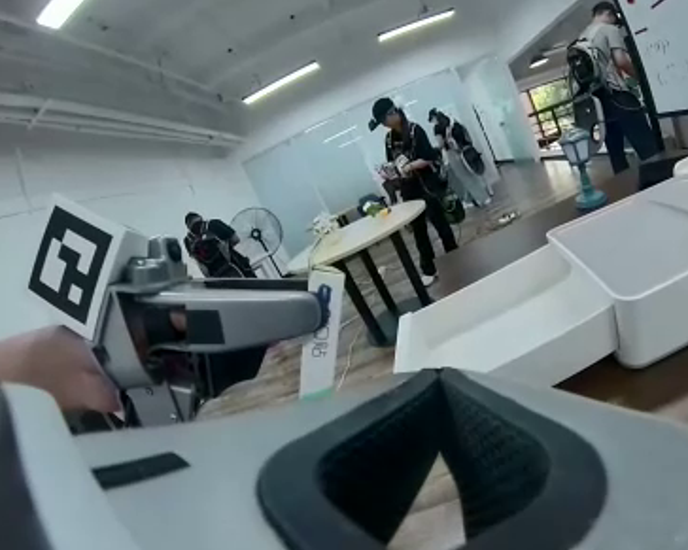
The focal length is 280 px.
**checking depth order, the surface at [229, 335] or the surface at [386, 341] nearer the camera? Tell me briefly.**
The surface at [229, 335] is nearer the lens.

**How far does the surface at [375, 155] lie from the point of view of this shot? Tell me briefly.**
It's roughly 4.42m from the lens.

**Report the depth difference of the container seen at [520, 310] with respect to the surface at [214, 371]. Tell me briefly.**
Around 0.12m, I think.

